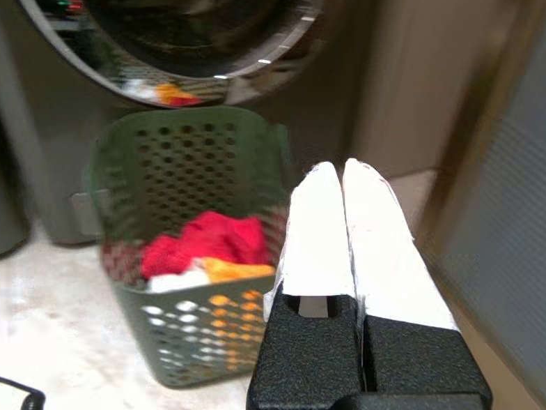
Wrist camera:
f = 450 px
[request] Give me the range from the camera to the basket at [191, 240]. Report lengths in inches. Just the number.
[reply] 33.1
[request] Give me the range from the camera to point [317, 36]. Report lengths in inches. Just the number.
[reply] 31.6
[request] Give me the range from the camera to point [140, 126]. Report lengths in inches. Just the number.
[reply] 30.6
